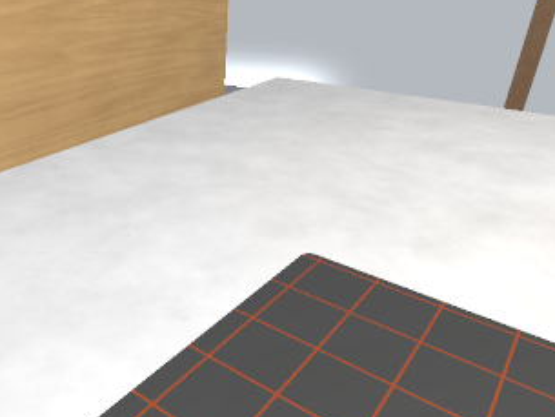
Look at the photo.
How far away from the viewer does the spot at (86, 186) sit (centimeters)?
46.1 centimeters.
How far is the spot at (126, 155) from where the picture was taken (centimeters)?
54.8 centimeters.
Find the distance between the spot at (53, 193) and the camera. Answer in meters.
0.440 meters.
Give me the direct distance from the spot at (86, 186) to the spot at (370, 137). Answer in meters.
0.385 meters.
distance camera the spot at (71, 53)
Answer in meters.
0.689 meters.
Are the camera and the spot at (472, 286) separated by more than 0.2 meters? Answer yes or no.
Yes.
